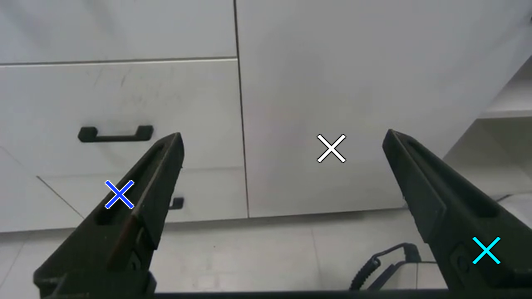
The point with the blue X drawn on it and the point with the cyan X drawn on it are 104 mm apart.
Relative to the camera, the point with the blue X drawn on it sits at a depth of 86 mm.
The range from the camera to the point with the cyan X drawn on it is 67 mm.
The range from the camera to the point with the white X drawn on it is 471 mm.
